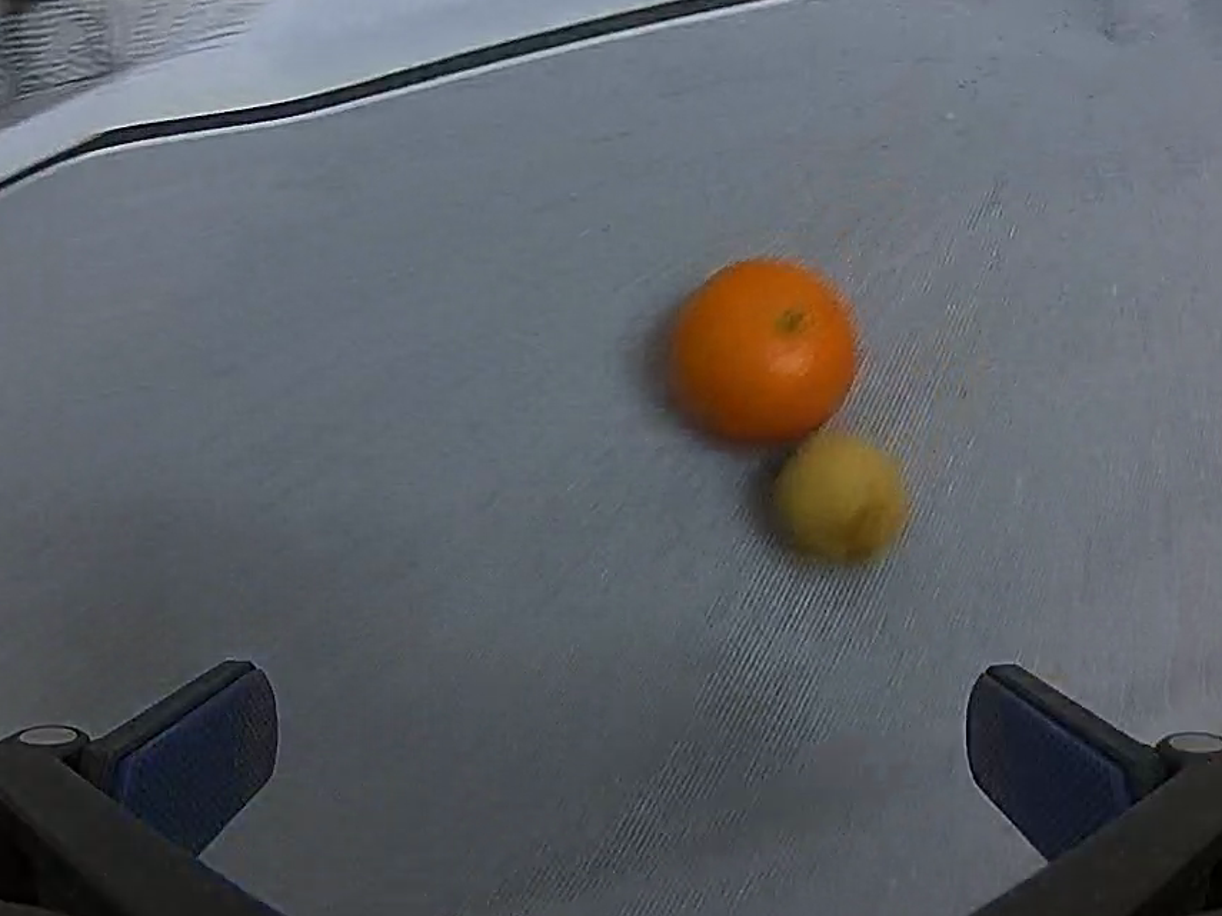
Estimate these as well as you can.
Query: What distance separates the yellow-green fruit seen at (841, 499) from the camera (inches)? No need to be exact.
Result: 8 in
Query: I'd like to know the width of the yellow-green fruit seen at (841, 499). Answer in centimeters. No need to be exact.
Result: 3 cm
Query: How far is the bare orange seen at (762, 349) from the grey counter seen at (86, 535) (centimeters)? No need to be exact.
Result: 15 cm
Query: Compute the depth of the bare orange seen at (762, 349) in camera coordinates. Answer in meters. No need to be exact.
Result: 0.20 m
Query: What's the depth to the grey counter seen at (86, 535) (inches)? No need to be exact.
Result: 8 in
